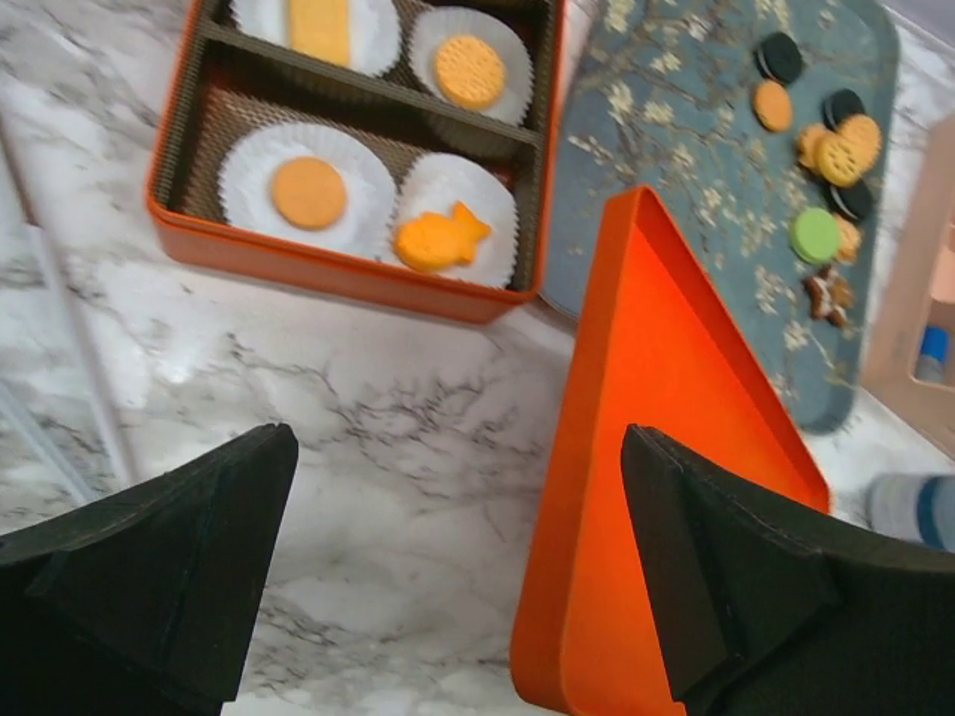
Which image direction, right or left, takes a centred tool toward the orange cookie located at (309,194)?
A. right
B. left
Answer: B. left
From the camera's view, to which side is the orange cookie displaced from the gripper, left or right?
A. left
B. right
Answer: A. left
